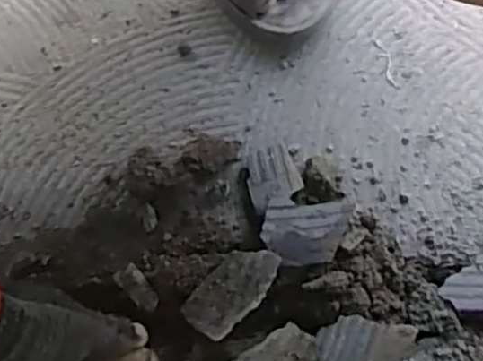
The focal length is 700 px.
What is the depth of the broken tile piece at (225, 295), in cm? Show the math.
Endpoints: (271, 251), (195, 329)
True span: about 7.9 cm
Apparent span = sqrt((271 - 195)^2 + (329 - 251)^2) = 109 px
Distance = focal length * true span / apparent span = 700 * 7.9 / 109 = 50.7 cm
